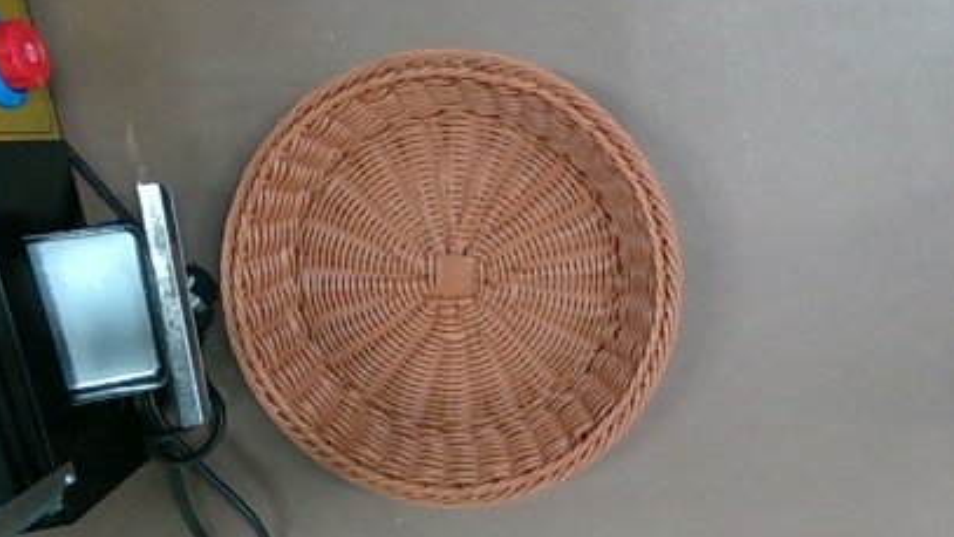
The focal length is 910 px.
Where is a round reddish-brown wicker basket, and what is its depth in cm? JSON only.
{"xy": [455, 261], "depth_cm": 61.1}
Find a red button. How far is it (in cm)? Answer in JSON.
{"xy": [17, 50], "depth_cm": 53.1}
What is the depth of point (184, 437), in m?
0.644
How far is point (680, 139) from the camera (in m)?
0.614
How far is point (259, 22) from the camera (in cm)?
60.1
